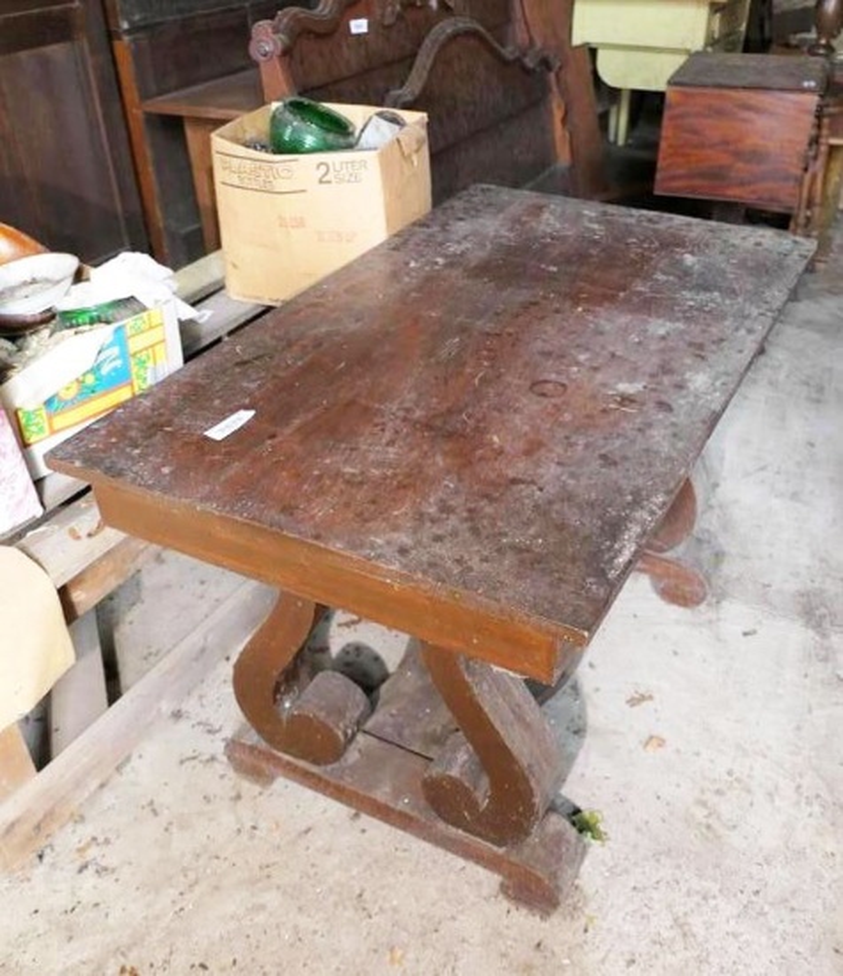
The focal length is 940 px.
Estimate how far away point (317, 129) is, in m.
1.851
